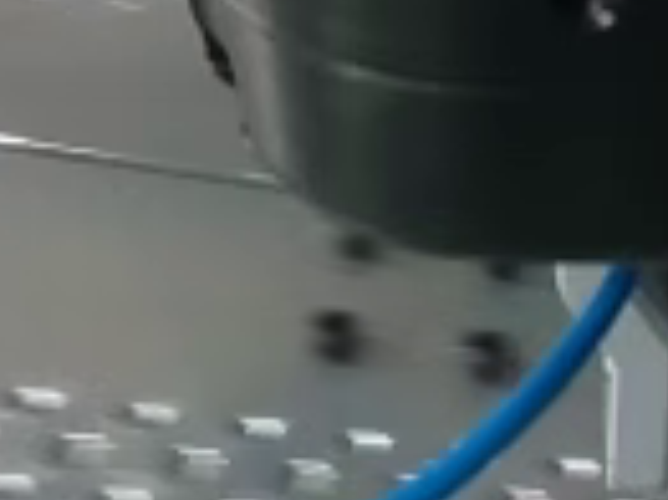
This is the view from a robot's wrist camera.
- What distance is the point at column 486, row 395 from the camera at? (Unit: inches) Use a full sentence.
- The scene depth at the point at column 486, row 395 is 11.8 in.
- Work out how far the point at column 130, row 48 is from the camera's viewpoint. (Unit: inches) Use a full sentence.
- The point at column 130, row 48 has a depth from the camera of 14.6 in.
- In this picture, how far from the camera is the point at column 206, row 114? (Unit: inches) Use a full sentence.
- The distance from the camera to the point at column 206, row 114 is 14.0 in.
